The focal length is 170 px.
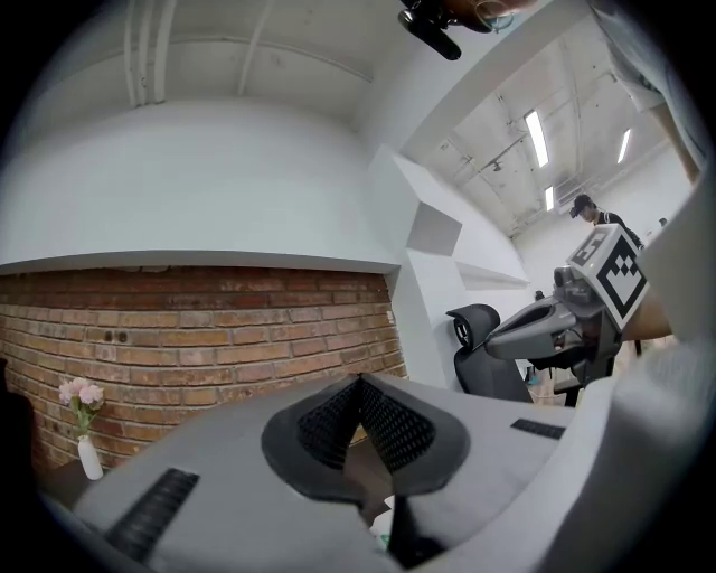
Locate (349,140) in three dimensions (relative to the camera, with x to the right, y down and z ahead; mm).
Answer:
(-77, -1217, 1151)

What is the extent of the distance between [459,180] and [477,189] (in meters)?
0.527

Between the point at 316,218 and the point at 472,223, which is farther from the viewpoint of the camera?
the point at 472,223

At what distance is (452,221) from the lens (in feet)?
2.646

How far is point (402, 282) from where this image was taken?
2.508 feet

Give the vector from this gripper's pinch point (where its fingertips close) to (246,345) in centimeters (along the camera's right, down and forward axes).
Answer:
(-36.5, 13.6, 35.4)

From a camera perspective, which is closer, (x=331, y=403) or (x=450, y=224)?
(x=331, y=403)

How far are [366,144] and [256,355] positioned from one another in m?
1.649

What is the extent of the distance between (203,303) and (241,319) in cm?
14.1

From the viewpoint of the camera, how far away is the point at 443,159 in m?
1.939

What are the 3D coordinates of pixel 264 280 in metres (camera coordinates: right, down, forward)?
(-0.347, -0.021, 0.574)

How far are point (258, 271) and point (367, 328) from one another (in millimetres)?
491

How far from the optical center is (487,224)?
8.358ft

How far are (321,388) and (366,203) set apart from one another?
0.918 m

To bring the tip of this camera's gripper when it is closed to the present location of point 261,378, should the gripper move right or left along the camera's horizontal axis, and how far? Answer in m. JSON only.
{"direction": "left", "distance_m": 0.312}

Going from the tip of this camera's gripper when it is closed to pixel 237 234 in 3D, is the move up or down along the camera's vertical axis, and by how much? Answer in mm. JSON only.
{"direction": "up", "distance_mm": 214}

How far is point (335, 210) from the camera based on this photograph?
2.305 ft

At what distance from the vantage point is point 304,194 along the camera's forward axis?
0.653 m

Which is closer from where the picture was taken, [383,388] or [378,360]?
[383,388]

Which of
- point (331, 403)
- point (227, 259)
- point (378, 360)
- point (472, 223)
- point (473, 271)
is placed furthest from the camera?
point (472, 223)

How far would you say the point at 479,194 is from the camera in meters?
2.571

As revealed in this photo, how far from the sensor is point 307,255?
546 millimetres

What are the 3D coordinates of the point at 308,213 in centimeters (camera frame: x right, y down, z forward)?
(-19.9, -28.7, 62.0)

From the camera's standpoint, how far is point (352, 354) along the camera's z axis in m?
0.630

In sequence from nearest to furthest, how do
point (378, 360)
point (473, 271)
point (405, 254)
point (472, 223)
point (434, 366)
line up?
point (434, 366) → point (378, 360) → point (405, 254) → point (473, 271) → point (472, 223)

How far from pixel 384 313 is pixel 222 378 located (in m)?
0.679

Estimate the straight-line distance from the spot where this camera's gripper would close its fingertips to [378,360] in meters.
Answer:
0.624
